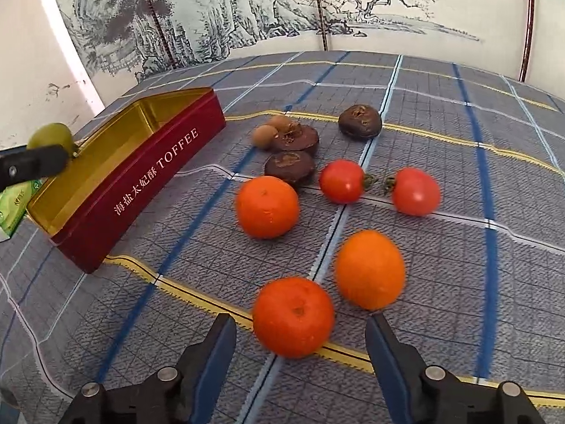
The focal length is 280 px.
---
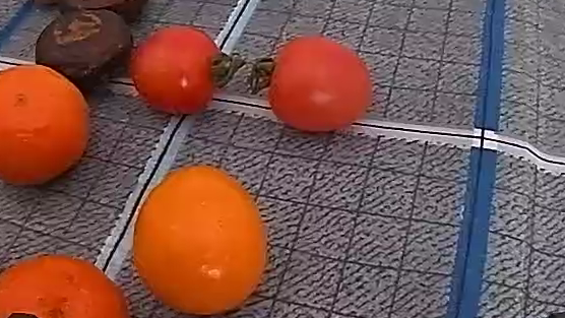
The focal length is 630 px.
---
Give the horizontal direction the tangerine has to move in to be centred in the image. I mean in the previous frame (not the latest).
Left.
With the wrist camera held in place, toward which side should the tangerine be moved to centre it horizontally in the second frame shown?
Right.
